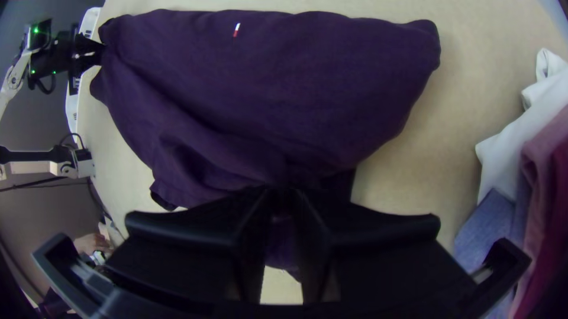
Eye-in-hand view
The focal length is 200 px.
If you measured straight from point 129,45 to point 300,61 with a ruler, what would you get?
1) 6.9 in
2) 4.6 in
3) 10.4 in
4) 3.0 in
3
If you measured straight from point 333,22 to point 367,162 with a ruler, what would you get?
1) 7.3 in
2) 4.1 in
2
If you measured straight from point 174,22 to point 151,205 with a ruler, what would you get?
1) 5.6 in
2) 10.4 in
2
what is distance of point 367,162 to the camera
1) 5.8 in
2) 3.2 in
1
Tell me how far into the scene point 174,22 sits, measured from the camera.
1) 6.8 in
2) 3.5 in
1
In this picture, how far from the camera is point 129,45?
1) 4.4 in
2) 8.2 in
2
